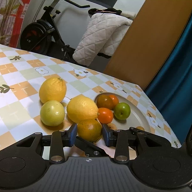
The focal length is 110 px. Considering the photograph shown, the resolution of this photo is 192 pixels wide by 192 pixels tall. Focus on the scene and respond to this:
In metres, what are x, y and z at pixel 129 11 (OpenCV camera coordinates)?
(0.388, -0.941, 0.913)

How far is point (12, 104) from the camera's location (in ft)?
0.571

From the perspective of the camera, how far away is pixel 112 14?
702 millimetres

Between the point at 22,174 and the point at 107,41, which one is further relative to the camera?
the point at 107,41

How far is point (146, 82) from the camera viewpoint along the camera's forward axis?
2.303 feet

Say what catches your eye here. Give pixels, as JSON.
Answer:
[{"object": "teal curtain", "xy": [187, 66]}]

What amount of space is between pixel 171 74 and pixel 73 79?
2.047 feet

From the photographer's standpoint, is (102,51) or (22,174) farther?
(102,51)

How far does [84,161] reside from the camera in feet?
0.189

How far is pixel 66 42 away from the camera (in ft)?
4.001

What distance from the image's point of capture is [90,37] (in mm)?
736

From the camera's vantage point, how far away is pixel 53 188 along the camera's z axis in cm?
3.4

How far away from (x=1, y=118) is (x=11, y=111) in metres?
0.028

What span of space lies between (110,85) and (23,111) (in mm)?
353

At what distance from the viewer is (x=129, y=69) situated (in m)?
0.685

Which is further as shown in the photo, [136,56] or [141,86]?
[141,86]

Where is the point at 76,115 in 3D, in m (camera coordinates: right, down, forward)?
(-0.035, 0.035, 0.197)

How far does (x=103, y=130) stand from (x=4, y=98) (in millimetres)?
206
